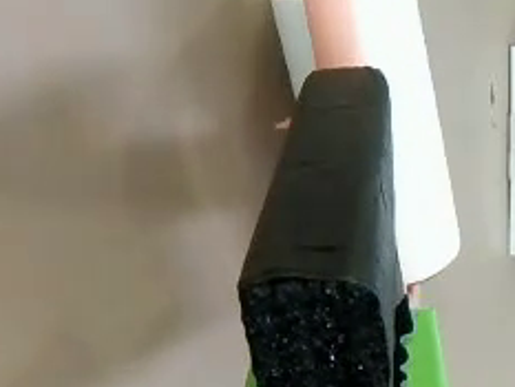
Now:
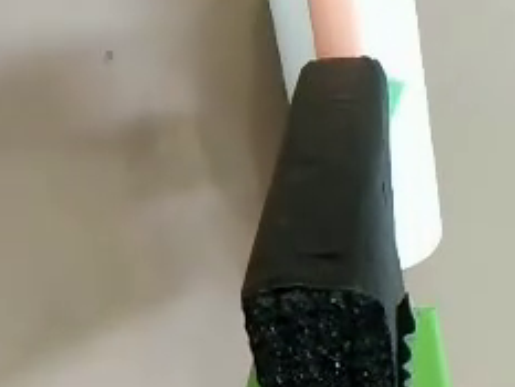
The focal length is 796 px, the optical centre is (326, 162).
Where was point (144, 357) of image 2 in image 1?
out of view
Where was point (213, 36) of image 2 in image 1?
[92, 230]
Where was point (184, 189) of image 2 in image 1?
out of view
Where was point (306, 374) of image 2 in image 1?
on the gripper
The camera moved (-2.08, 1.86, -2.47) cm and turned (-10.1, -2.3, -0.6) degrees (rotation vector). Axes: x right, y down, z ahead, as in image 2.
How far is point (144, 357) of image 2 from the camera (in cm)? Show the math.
Match in image 1: out of view, so can't triangulate
Estimated depth ≈ 23.9 cm
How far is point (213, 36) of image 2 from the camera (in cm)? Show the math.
Match in image 1: (92, 230)
Lens distortion: too large to triangulate
Estimated depth ≈ 23.7 cm
